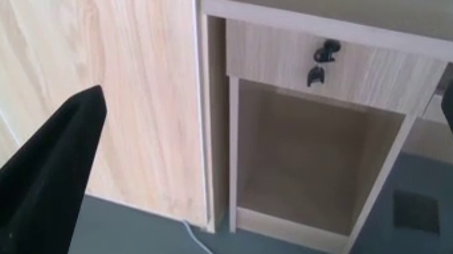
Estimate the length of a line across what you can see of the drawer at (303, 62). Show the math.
True span ≈ 28.3 cm
Edges: (227, 47), (434, 89)
Apparent span = √((434 - 227)² + (89 - 47)²) = 211 px
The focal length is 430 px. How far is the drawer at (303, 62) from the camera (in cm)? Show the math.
Depth = focal length × true span / apparent span = 430 × 28.3 / 211 = 57.7 cm
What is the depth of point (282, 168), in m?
1.044
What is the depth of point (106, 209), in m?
1.111
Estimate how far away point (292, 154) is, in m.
1.067
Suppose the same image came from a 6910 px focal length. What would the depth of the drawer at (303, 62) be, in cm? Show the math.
Depth = focal length × true span / apparent span = 6910 × 28.3 / 211 = 926.8 cm
